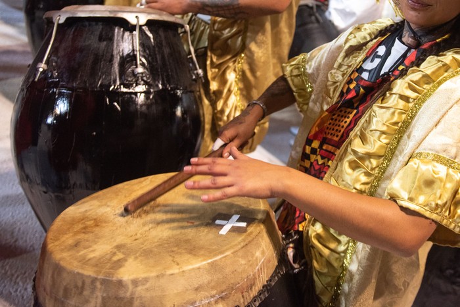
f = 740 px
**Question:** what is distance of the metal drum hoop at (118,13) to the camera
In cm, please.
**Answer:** 153.6 cm

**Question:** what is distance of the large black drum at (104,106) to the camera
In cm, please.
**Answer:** 151.3 cm

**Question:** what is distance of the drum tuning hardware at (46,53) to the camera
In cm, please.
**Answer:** 154.6 cm

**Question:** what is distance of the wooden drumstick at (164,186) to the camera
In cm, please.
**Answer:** 128.5 cm

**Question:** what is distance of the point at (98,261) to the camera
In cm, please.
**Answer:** 111.3 cm

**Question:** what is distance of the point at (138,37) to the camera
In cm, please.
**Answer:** 153.9 cm

